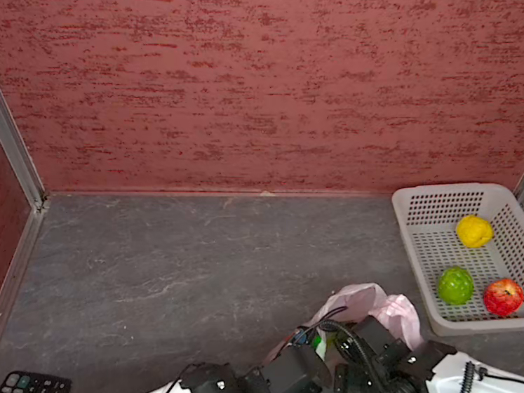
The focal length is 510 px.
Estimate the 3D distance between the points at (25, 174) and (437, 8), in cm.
95.1
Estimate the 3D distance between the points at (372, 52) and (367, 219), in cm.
38.6
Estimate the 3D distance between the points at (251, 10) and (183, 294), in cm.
56.2
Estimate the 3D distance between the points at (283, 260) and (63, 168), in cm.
57.6
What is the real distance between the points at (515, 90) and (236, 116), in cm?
58.3
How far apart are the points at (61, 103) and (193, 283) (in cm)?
47.4
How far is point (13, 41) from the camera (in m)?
0.97
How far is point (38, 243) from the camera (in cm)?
114.5
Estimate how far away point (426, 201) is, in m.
1.13
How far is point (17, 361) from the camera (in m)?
0.96
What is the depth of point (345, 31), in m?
0.94
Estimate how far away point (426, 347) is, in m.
0.66
